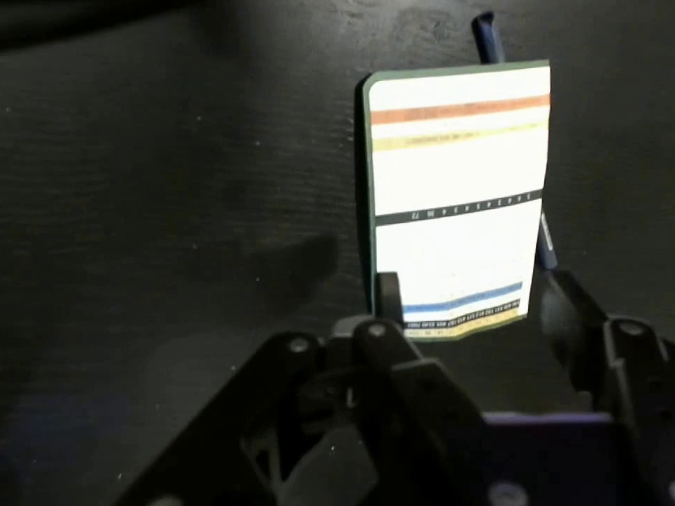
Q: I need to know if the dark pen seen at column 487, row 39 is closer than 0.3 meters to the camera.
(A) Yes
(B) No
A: A
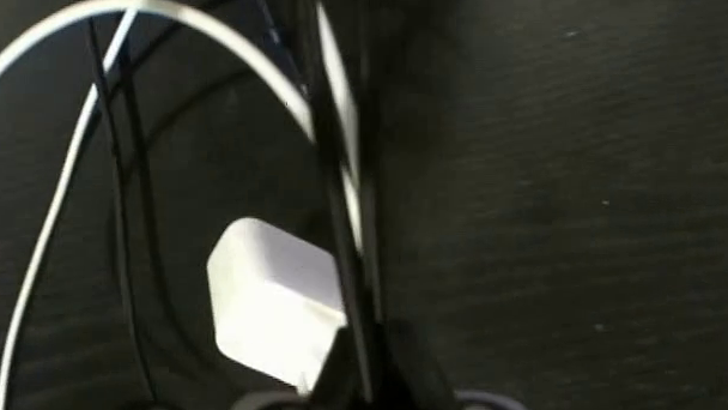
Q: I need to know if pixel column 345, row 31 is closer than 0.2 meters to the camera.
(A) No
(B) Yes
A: A
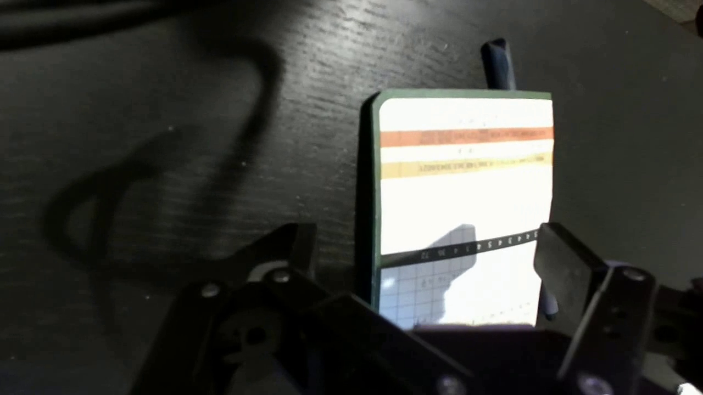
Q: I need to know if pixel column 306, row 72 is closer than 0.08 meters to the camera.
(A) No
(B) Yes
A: A
